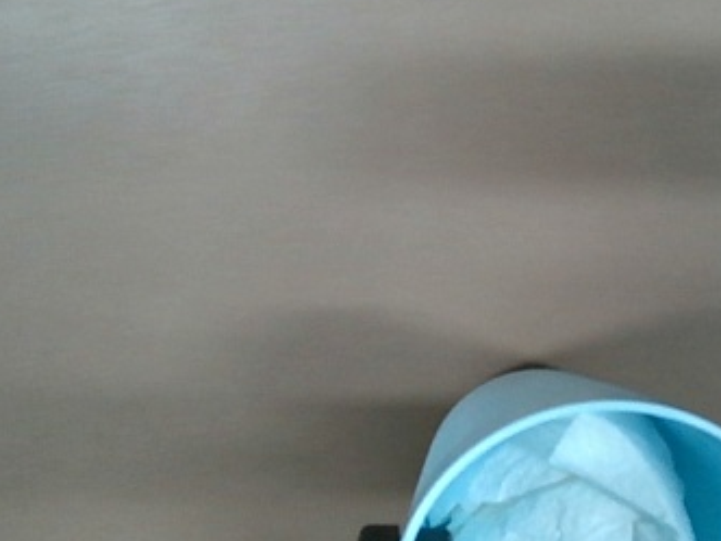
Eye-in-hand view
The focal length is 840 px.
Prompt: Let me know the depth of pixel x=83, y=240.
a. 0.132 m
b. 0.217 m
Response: b. 0.217 m

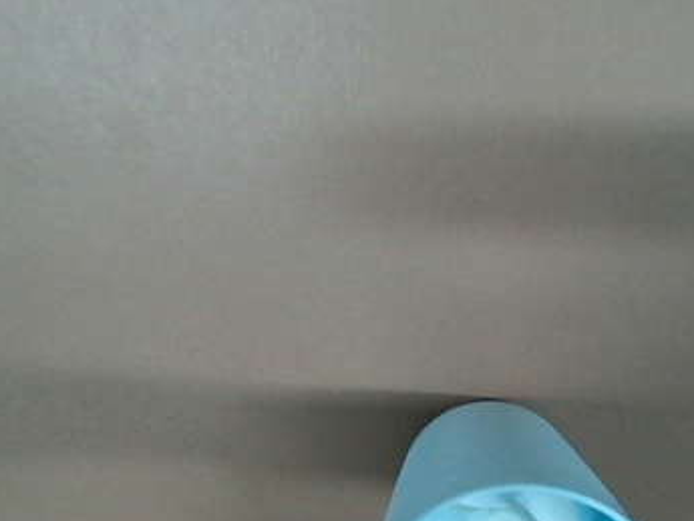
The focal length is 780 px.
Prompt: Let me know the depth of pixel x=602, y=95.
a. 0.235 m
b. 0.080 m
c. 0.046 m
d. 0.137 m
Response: a. 0.235 m

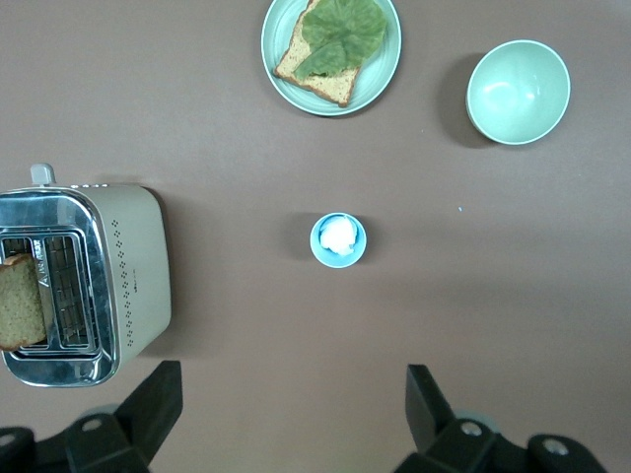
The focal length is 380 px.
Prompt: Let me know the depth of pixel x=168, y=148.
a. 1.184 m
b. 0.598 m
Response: b. 0.598 m

